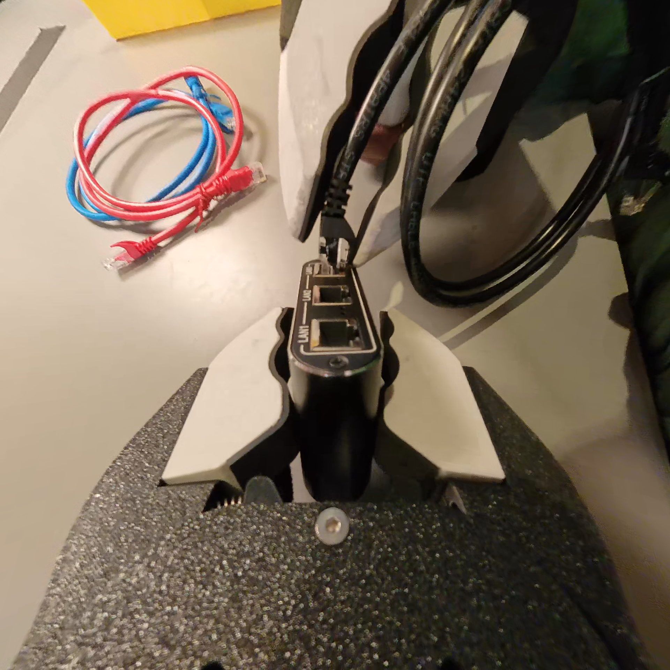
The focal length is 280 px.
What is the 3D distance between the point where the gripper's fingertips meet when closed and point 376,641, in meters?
0.118

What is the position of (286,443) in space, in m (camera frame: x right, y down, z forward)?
(-0.013, 0.028, 0.073)

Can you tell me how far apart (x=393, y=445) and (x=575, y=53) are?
26.5cm

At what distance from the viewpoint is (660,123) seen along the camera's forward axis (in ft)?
0.434

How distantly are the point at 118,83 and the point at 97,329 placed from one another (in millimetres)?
298

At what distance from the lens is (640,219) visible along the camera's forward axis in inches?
5.71

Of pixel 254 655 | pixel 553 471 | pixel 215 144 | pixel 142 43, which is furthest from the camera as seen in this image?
pixel 142 43

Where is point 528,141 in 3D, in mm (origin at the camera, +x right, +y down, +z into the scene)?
(131, -130, 190)

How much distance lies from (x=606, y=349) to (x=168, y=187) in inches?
12.11

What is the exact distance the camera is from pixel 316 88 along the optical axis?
87mm

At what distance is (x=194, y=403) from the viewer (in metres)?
0.078

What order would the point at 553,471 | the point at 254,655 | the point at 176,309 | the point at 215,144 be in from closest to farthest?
the point at 254,655 < the point at 553,471 < the point at 176,309 < the point at 215,144

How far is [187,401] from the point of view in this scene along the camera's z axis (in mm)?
79

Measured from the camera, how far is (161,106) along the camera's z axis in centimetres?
28.0

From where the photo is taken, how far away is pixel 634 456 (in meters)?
0.126

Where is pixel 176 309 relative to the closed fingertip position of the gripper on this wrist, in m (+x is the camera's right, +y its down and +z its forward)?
(-0.112, -0.008, 0.055)

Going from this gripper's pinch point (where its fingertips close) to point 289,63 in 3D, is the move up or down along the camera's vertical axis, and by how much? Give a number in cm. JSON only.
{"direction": "up", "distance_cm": 7.4}

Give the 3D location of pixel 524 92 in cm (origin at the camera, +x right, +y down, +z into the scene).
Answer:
(6.2, -7.9, 9.2)

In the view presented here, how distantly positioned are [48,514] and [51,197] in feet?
0.900

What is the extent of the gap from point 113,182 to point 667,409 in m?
0.411

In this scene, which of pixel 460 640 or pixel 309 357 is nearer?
pixel 460 640

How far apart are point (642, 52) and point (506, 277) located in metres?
0.106

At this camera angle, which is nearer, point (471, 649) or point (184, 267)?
point (471, 649)

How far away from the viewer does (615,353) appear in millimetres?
140

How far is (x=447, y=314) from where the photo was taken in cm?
16.3

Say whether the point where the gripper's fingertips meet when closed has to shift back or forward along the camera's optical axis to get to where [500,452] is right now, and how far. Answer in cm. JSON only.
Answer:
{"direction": "back", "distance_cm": 7.8}

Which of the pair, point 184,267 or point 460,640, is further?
point 184,267
